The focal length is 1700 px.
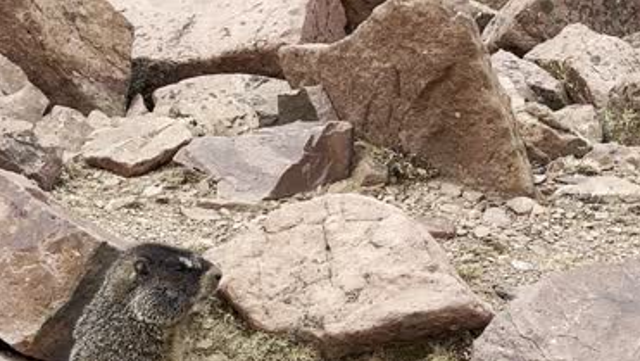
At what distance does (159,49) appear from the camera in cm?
1131

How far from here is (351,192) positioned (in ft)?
30.2

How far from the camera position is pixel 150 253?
6617 millimetres

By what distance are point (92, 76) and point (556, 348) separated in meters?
4.00

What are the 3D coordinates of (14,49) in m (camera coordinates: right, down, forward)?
(-1.90, -0.82, 10.54)

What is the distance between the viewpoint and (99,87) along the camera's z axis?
10724 millimetres

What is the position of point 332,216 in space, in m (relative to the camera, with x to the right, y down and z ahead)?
(0.06, 0.18, 8.57)

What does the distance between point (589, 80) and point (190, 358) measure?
4464 millimetres

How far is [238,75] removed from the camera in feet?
35.6

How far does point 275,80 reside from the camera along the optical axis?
35.1ft

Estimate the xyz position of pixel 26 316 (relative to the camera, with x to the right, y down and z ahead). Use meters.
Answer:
(-1.32, 0.62, 7.62)

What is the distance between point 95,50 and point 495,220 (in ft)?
10.1

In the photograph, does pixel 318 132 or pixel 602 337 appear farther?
pixel 318 132

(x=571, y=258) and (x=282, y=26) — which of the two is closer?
(x=571, y=258)

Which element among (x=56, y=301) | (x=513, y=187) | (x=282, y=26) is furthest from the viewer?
(x=282, y=26)

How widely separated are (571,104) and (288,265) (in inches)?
148

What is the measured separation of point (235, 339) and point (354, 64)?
2.28m

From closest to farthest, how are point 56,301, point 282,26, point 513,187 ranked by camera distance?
point 56,301 → point 513,187 → point 282,26

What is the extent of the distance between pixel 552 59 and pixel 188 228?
3825 mm

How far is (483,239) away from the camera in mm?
8989

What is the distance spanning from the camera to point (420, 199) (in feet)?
31.0

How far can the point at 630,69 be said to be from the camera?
11.8 meters

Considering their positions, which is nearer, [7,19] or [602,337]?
[602,337]
